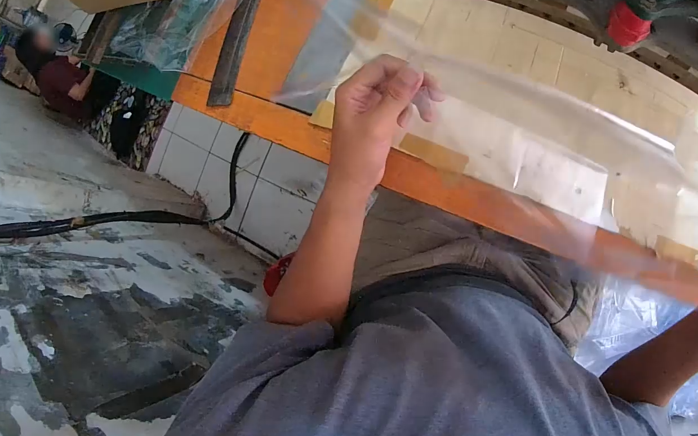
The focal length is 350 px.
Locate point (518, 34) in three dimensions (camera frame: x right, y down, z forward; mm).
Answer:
(212, -232, 357)

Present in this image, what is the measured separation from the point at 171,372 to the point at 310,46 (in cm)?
57.2

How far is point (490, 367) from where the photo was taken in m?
0.253

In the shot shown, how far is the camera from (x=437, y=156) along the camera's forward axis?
14.96 inches

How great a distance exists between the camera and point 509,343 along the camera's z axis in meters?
0.293

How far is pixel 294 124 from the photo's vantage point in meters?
0.437

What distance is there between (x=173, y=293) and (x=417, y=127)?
2.354 ft

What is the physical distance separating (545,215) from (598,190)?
7.2 centimetres

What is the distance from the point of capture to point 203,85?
0.488 metres

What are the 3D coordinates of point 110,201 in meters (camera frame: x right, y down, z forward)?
(-0.810, -0.026, 0.962)

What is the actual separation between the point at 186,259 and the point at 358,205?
0.860 metres

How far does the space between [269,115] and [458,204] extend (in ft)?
0.895

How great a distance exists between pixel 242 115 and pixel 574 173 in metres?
0.442

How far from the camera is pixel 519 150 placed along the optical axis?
1.143 feet

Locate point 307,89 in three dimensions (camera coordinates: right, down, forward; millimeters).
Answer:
(-58, -167, 432)

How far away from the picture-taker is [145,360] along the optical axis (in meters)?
0.485

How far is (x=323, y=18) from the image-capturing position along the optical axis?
1.424ft

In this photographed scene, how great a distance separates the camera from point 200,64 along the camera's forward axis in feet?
1.616
